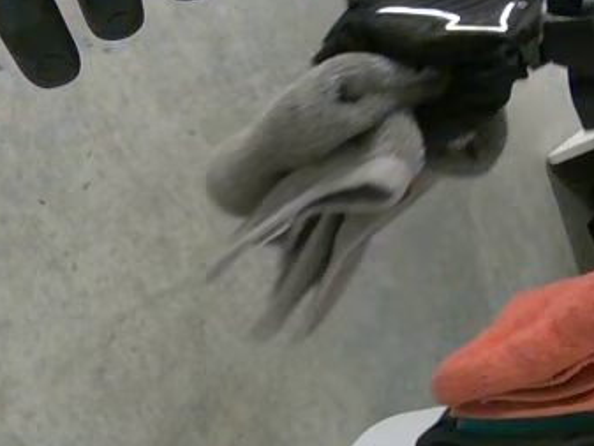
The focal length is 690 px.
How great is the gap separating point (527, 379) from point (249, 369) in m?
0.379

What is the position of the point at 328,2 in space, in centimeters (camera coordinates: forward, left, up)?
(122.2, -5.6, 38.7)

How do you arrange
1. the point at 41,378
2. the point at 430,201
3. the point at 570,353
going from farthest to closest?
the point at 430,201 → the point at 41,378 → the point at 570,353

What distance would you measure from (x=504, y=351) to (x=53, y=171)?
494 millimetres

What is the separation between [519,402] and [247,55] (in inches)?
25.70

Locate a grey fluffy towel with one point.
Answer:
(328,166)

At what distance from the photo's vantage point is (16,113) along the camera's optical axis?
73.8cm

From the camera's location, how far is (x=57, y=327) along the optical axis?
69.3 centimetres

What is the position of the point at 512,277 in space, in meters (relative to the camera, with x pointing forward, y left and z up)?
(1.386, -0.436, -0.111)

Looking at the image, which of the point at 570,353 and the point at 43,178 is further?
the point at 43,178

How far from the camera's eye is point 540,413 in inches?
22.12

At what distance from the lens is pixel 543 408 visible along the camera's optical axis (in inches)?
22.13

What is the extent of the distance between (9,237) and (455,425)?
46.8cm

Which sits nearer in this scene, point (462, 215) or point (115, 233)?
point (115, 233)

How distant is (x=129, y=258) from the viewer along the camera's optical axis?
778 mm

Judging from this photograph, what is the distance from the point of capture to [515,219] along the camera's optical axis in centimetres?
148.1

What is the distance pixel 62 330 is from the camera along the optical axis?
695 millimetres

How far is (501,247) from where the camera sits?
1395 millimetres
